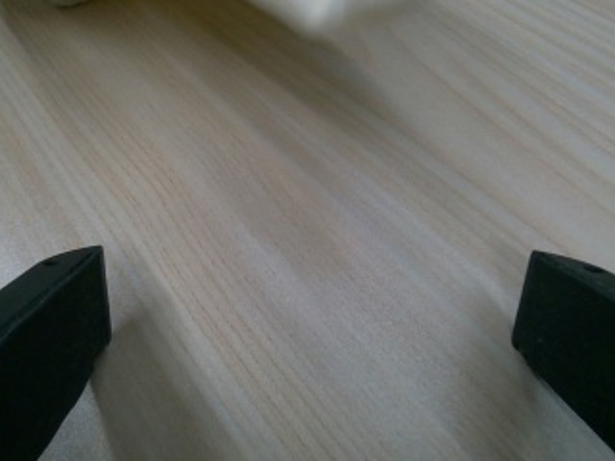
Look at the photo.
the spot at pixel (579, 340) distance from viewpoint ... 0.072 m
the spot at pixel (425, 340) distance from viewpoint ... 0.100 m
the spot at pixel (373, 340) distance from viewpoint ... 0.099 m
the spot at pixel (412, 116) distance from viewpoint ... 0.131 m
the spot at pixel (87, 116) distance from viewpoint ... 0.123 m
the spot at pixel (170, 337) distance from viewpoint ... 0.095 m
